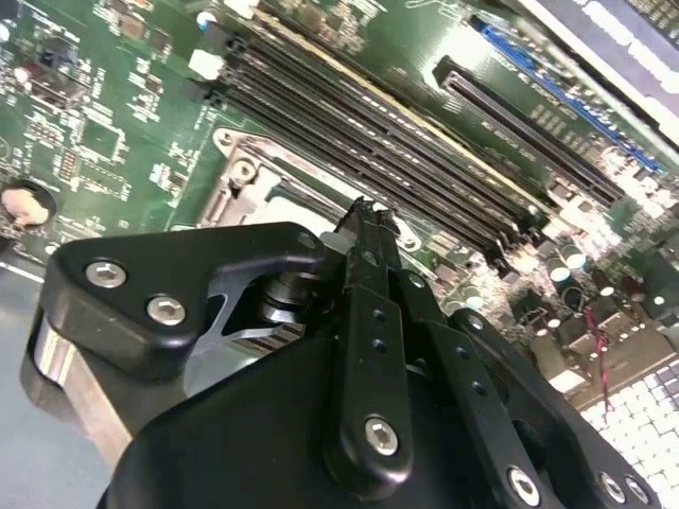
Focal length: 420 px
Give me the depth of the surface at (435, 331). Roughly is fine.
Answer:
Around 97mm.
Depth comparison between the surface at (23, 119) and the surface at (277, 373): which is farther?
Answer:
The surface at (23, 119).
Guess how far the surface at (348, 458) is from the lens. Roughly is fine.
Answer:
Around 58mm.
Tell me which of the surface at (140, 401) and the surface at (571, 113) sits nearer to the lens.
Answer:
The surface at (140, 401).
